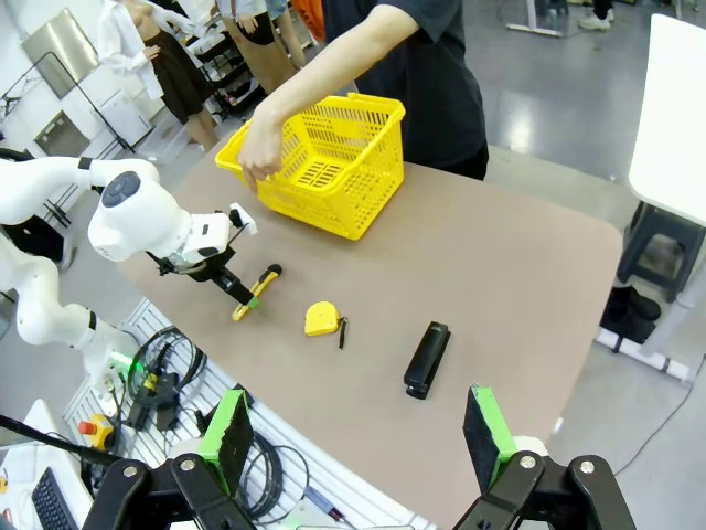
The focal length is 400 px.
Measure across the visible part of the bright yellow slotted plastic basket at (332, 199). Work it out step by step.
Physical size ≈ 28.4 cm
Opposite edges: (314, 224), (364, 95)
Apparent size = √((364 − 314)² + (224 − 95)²) = 138 px
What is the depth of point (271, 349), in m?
0.729
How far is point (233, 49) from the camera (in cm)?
284.7
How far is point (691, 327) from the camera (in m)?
1.214
